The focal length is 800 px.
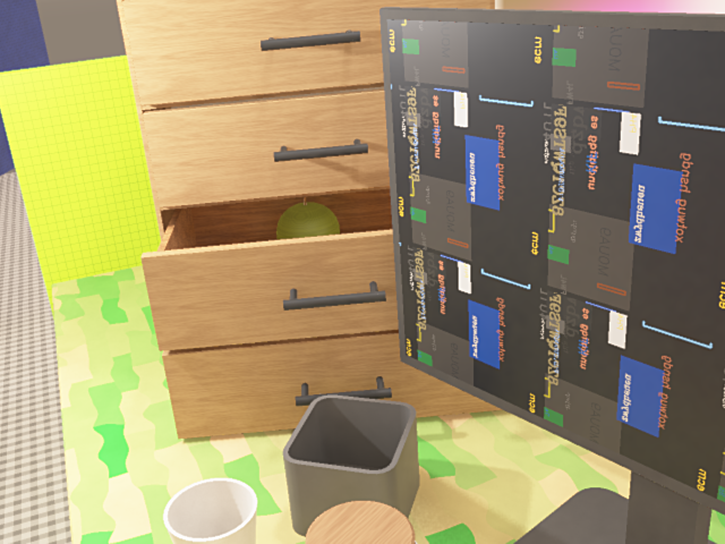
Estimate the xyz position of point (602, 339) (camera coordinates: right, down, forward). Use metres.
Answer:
(0.180, 0.051, 0.614)

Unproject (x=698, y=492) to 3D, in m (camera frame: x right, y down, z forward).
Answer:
(0.244, 0.160, 0.595)

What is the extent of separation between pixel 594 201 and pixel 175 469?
0.535 m

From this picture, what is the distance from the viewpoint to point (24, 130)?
1256mm

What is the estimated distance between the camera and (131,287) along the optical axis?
1.322 meters

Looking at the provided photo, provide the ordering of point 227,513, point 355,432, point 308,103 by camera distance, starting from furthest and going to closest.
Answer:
point 308,103 → point 355,432 → point 227,513

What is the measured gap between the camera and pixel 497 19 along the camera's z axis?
590 mm

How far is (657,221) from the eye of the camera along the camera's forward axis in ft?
1.795

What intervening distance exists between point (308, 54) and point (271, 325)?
0.963ft

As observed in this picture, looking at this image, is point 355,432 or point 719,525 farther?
point 355,432

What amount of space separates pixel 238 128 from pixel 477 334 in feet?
1.198

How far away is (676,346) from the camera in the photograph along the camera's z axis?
56.7 cm

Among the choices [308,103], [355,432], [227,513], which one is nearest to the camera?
[227,513]

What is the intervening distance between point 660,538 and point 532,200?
0.289 m

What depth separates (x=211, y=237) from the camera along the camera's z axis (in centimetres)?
108.8

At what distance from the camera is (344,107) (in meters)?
0.885

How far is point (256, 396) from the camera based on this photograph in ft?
2.904

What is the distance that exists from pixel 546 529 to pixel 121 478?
44.2 cm

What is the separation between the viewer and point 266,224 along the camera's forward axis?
1.086 meters

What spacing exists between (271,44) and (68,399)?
52.3cm

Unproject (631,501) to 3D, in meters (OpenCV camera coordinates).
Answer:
(0.217, 0.185, 0.658)

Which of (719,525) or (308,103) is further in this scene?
(308,103)
